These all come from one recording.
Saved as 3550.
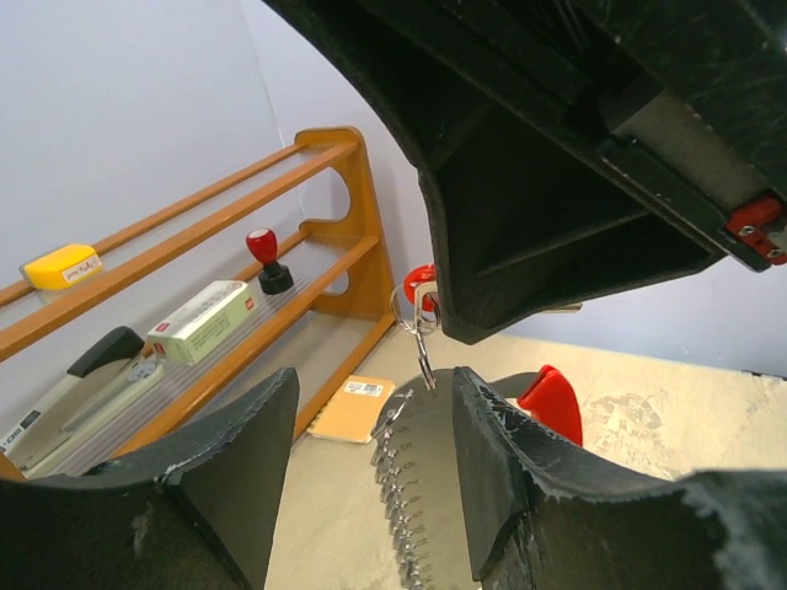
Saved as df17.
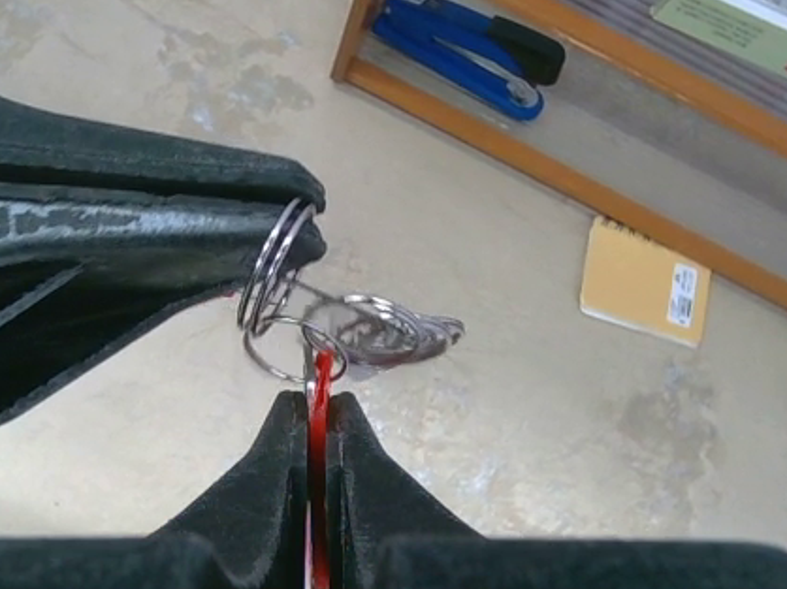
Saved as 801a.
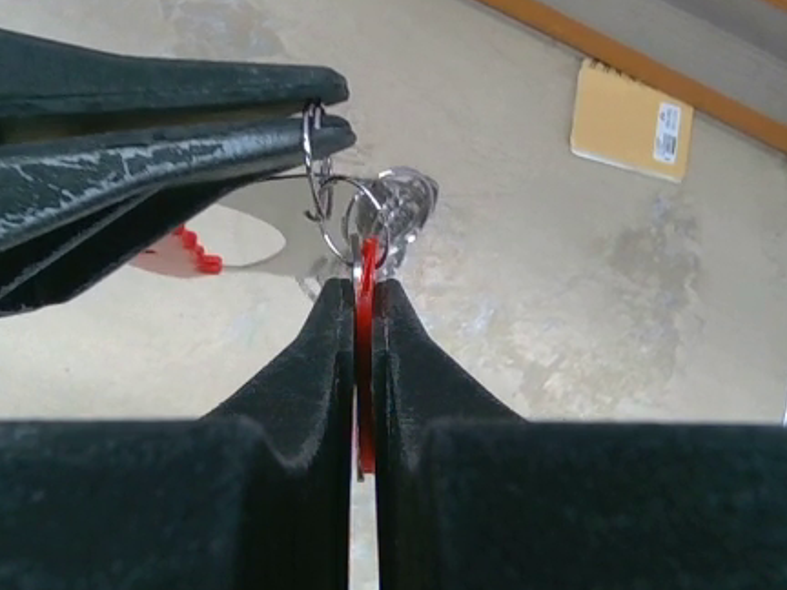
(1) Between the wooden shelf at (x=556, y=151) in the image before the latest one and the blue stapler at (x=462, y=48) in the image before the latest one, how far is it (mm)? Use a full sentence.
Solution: The blue stapler at (x=462, y=48) in the image before the latest one and the wooden shelf at (x=556, y=151) in the image before the latest one sit about 116 mm from each other.
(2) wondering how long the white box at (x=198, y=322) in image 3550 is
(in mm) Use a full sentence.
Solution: The real-world length of the white box at (x=198, y=322) in image 3550 comes to approximately 119 mm.
